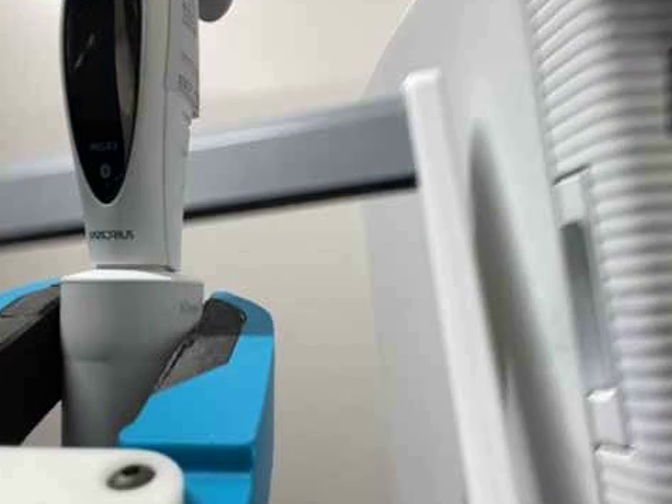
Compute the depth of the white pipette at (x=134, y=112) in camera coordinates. 11.5 centimetres
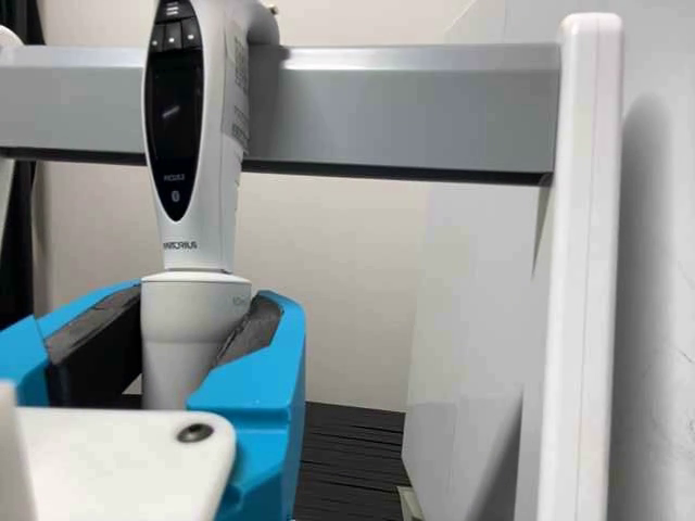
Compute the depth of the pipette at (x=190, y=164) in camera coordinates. 11.7 centimetres
